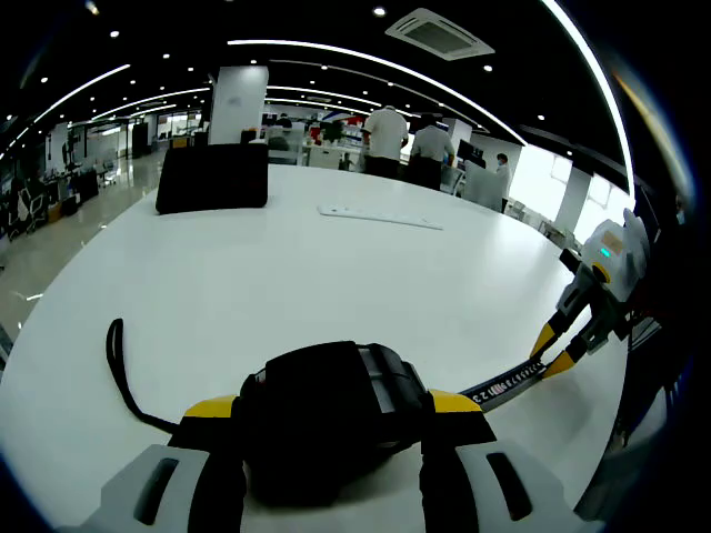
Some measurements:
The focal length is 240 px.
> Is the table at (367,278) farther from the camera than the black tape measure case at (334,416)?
Yes.
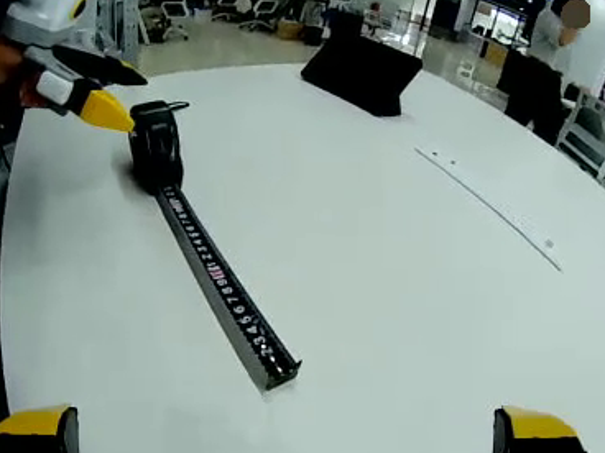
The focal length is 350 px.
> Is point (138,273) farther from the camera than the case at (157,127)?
No.
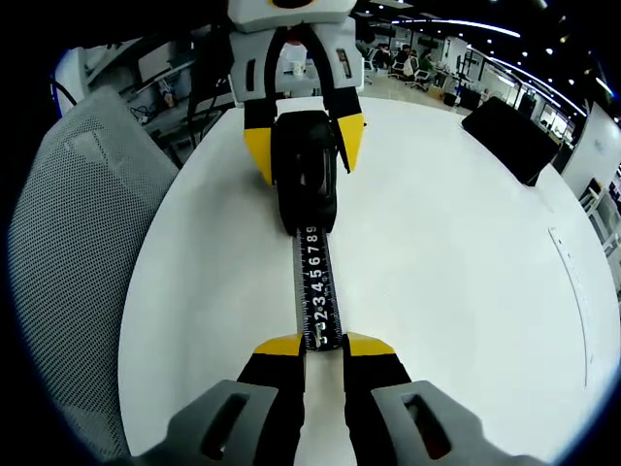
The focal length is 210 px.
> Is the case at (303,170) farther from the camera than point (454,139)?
No.
